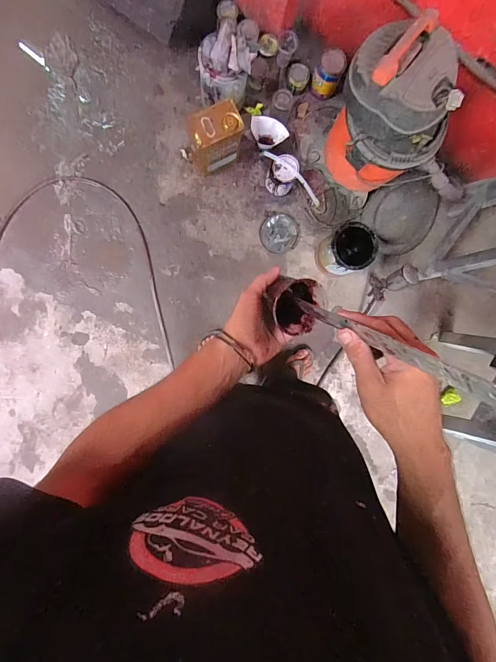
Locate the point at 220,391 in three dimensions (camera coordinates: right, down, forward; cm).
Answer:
(-3.5, 7.5, 43.5)

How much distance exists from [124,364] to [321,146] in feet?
3.557

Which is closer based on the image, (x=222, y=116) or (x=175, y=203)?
(x=222, y=116)

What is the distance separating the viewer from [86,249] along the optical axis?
1255 millimetres

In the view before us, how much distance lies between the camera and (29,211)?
120.8 cm

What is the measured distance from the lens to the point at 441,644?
30.5cm

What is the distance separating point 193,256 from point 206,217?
6.06 inches

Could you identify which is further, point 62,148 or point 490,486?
point 490,486

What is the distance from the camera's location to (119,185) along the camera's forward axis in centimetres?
124.4

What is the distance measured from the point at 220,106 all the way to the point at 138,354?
2.881ft

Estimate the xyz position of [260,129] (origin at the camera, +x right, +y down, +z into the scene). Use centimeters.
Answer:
(4.1, -67.6, 116.8)

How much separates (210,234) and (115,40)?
68.3 centimetres

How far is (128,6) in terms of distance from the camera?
1.067 m

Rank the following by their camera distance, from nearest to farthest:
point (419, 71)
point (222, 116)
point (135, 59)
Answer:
1. point (419, 71)
2. point (222, 116)
3. point (135, 59)

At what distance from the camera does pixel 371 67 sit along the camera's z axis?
827 mm

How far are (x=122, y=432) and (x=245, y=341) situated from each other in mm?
179

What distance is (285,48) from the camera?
1.172 metres

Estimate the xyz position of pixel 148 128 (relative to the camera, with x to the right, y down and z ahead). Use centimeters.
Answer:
(-34.8, -70.7, 121.4)

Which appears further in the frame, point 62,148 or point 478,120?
point 62,148

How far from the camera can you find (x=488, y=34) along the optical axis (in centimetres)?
87.7

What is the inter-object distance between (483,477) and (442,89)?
4.526 ft

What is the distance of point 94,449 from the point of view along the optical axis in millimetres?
348

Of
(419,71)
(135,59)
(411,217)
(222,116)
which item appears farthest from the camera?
(411,217)
